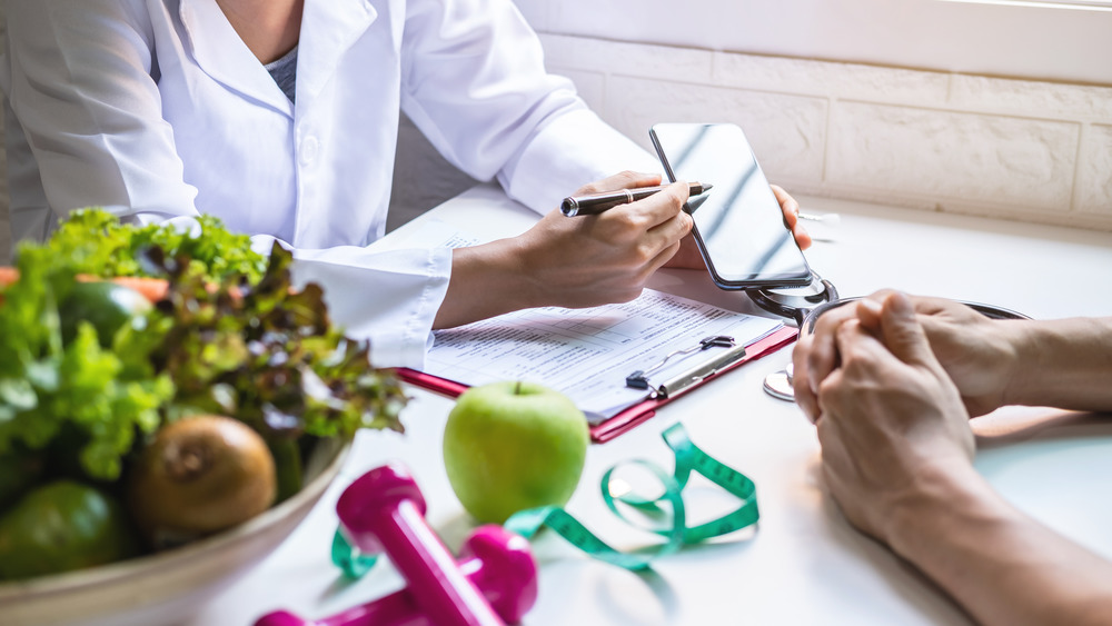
> Report the depth value at the green measuring tape at (628, 499). Give it in cm. No need to be exact.
82 cm
> Which is further off, the smartphone at (732, 207) or the red clipboard at (626, 414)?
the smartphone
> Please tell me the depth of the green apple at (514, 448) as seen from the camera. Give it in cm. No need to be exact.
78 cm
> Find the depth of the stethoscope at (818, 306). Give it in cm. No need to be exact.
100 cm
> The surface at (338, 221) and the surface at (533, 439): which of them is farther from the lens?
the surface at (338, 221)
